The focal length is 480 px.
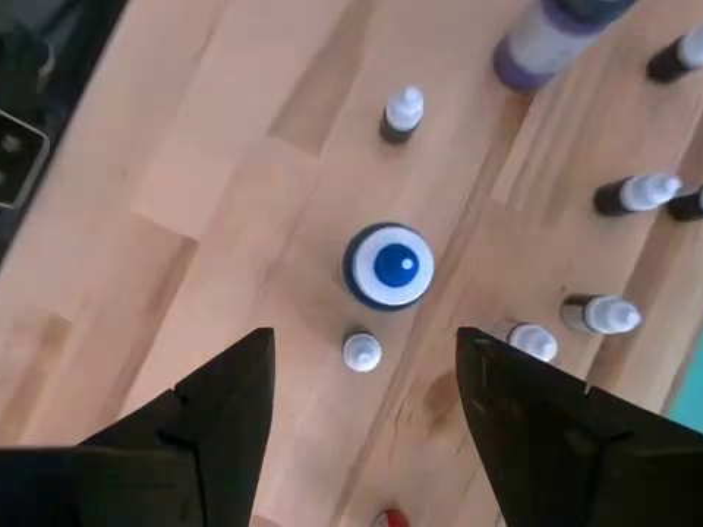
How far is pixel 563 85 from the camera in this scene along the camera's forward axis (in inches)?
10.45

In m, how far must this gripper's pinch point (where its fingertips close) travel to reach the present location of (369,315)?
0.147

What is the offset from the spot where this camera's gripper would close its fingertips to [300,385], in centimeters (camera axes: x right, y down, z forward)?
(-3.2, 4.6, 14.3)

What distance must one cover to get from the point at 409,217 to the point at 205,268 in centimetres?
11.3

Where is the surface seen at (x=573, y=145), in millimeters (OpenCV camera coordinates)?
(119, -64, 264)

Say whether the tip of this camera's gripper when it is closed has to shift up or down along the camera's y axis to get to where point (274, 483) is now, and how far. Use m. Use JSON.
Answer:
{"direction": "down", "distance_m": 0.098}

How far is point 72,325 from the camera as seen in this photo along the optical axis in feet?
0.813

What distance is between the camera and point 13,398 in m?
0.245

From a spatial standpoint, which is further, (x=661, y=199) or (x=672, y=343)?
(x=672, y=343)

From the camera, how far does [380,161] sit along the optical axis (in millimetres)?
259

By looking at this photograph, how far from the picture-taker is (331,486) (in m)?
0.252

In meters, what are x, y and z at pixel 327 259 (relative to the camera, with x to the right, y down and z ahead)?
(-0.014, -0.002, 0.256)

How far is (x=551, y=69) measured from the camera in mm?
239

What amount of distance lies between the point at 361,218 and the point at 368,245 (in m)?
0.098

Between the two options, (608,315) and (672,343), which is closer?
(608,315)

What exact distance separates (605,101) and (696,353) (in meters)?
0.144

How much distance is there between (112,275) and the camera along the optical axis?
25.0 centimetres

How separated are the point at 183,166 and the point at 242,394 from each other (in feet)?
0.680

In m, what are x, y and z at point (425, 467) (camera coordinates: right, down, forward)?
(0.039, 0.109, 0.255)

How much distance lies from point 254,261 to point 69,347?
0.110 meters

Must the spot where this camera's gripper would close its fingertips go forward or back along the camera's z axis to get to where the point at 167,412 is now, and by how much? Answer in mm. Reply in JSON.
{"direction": "back", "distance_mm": 45}

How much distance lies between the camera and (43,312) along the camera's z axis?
0.811 ft

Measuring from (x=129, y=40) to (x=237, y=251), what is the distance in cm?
13.1

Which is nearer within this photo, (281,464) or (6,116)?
(6,116)

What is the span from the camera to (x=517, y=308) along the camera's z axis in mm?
260
